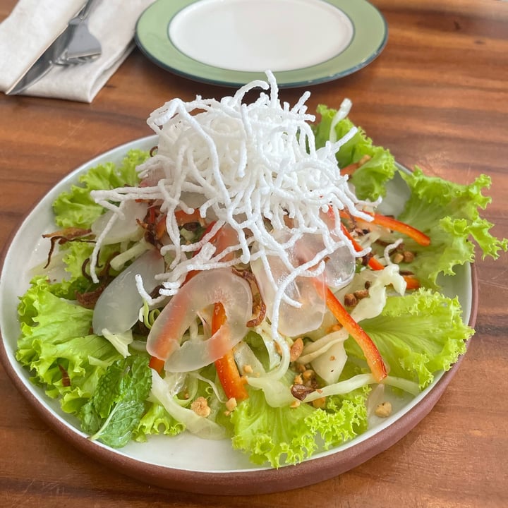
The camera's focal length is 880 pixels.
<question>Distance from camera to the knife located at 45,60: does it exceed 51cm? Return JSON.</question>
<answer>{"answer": true}</answer>
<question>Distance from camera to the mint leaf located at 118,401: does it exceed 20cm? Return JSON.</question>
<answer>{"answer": true}</answer>
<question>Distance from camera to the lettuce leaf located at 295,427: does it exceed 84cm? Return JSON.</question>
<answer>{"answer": false}</answer>
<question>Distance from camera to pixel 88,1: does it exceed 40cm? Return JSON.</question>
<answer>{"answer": true}</answer>
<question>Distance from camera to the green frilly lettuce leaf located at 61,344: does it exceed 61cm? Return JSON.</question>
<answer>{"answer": false}</answer>
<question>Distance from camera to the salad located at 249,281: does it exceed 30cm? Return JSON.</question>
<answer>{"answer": true}</answer>
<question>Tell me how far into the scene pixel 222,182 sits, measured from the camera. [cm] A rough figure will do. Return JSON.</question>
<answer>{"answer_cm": 47}</answer>
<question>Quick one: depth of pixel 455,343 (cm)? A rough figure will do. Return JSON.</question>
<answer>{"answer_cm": 46}</answer>
